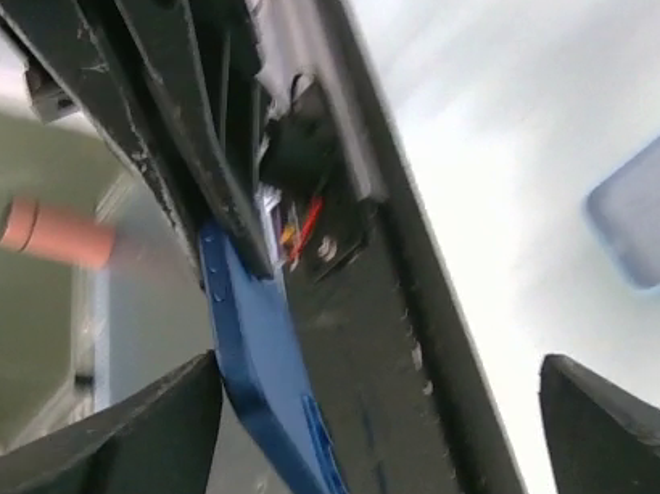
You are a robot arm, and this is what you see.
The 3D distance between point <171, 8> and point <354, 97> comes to 41.0 centimeters.
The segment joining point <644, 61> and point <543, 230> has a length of 11.3 centimeters.
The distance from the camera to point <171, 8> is 16.9 centimeters.
